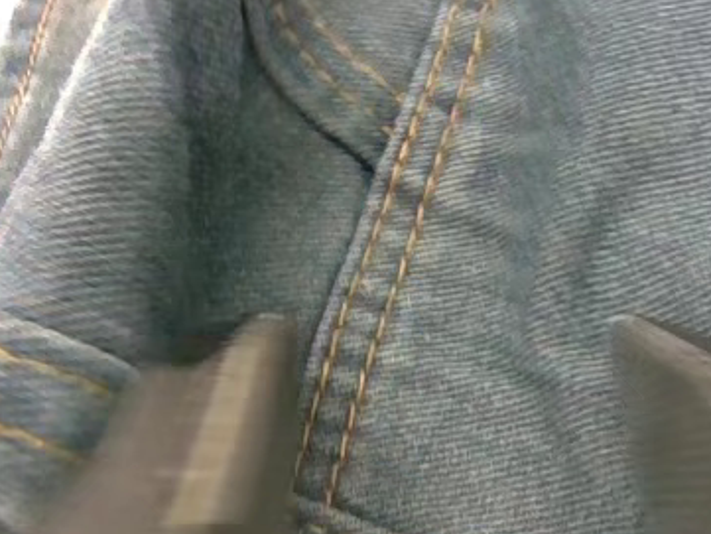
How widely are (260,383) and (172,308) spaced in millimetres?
28

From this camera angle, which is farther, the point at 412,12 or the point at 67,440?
the point at 412,12

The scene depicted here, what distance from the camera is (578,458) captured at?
9.5 centimetres

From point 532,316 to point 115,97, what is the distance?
0.195 ft

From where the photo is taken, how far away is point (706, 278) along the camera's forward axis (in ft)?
0.32

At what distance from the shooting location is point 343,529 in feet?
0.31

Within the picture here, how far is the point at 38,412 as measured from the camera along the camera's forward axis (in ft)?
0.26

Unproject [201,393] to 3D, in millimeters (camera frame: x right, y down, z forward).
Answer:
(-14, 11, 70)

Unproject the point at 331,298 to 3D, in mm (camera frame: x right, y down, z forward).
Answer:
(-3, 5, 109)

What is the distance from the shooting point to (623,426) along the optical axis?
0.311 ft

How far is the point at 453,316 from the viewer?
0.347ft

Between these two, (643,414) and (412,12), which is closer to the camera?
(643,414)

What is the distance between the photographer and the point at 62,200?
0.09 m

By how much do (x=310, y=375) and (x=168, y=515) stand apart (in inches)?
1.75

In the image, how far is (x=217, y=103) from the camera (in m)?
0.11

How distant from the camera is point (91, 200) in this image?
0.291 feet

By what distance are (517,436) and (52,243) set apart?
60 millimetres

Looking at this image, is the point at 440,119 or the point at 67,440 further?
the point at 440,119

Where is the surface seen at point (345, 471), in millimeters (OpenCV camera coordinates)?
(-1, 27, 99)

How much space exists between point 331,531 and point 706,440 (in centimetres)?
4.7
